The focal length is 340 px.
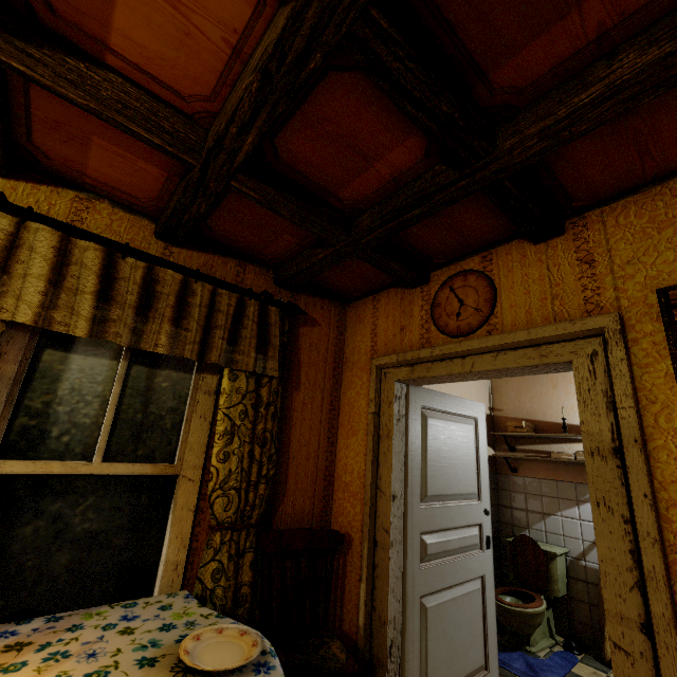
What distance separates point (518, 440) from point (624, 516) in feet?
10.1

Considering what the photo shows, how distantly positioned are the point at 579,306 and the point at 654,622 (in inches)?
49.3

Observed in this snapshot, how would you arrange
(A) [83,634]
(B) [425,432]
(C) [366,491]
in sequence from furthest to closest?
(B) [425,432] > (C) [366,491] > (A) [83,634]

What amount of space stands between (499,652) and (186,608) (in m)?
3.01

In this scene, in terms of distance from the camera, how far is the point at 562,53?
1104 millimetres

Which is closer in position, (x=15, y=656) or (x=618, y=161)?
(x=15, y=656)

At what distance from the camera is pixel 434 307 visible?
92.0 inches

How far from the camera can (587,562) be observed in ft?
11.2

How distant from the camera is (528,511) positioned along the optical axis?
3918 mm

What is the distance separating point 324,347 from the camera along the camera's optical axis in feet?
9.35

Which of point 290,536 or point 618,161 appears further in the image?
point 290,536

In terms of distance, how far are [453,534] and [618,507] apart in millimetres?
1419

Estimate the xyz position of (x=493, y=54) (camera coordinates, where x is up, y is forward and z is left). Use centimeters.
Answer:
(94, 112, -51)

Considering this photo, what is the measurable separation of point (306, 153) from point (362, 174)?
0.29 metres

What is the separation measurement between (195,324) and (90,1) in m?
1.33

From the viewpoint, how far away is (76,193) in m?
1.90

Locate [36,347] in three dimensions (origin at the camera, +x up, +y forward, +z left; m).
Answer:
(-0.05, 1.71, 1.53)

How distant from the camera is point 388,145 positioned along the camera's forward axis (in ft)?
4.89

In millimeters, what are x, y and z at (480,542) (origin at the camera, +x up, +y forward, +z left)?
(-1648, 2740, -1152)

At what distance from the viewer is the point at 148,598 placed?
5.40ft

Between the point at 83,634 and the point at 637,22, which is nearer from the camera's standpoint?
the point at 637,22

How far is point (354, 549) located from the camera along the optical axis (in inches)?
92.2

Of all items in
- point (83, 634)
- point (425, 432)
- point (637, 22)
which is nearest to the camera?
point (637, 22)
